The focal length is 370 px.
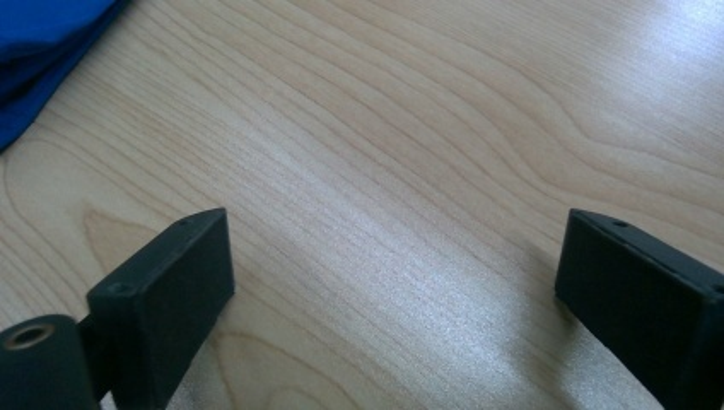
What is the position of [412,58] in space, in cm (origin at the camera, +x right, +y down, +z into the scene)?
(1.9, -5.4, 13.9)

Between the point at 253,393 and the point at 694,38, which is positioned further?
the point at 694,38

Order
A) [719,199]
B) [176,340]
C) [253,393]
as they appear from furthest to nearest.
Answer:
1. [719,199]
2. [253,393]
3. [176,340]

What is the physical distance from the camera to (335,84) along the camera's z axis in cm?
13.3

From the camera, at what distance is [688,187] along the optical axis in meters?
0.11

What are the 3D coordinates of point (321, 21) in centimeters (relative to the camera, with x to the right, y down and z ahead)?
(-1.6, -7.4, 14.8)

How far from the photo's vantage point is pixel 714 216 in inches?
4.34

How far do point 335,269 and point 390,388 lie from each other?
0.108ft

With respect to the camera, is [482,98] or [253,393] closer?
[253,393]

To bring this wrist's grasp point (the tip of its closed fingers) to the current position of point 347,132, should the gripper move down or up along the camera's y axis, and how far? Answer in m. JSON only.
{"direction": "up", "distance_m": 0.030}

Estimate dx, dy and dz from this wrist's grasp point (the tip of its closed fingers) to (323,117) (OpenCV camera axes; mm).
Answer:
(-22, -36, 14)

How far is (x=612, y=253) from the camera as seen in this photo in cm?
7.1

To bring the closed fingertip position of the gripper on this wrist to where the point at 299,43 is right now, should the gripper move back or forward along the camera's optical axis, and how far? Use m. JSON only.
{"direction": "forward", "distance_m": 0.030}

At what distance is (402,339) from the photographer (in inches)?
3.73

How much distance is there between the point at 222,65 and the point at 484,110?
0.315 feet

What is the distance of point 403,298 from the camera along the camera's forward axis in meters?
0.10

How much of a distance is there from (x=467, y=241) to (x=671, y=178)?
0.231ft

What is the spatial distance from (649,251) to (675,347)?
16 mm

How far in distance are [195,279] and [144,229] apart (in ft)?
0.16

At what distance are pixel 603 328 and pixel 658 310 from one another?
0.56 inches

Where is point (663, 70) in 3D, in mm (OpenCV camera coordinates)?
(111, -49, 136)

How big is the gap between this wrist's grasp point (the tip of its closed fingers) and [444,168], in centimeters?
2.5

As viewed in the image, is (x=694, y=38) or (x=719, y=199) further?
(x=694, y=38)

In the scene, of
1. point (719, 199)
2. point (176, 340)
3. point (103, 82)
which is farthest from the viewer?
point (103, 82)

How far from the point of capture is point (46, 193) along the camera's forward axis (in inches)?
4.45

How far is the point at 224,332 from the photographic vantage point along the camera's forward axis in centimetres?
9.5

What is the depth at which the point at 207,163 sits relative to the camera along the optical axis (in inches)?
4.63
